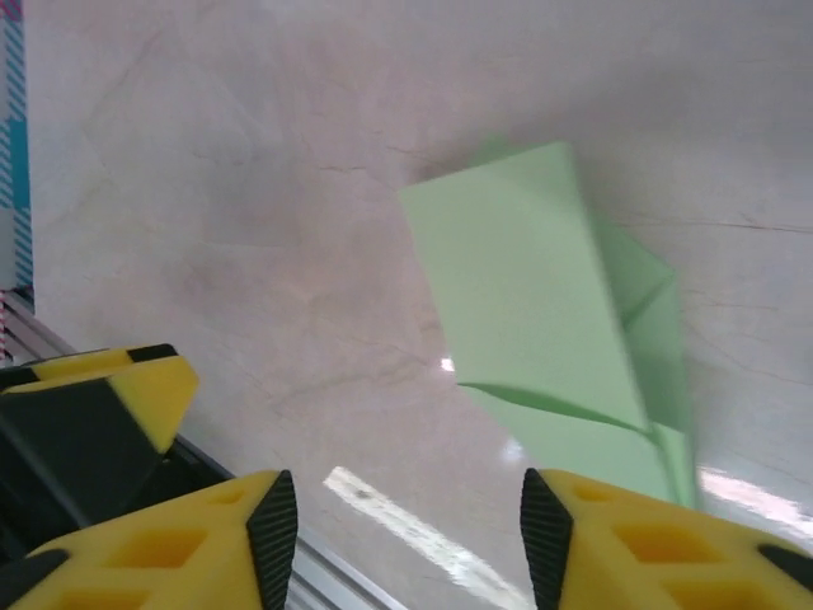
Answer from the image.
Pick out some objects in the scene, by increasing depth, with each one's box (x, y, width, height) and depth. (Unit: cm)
black and yellow object: [0, 346, 198, 202], 17.1 cm
green folded paper: [401, 142, 296, 365], 21.3 cm

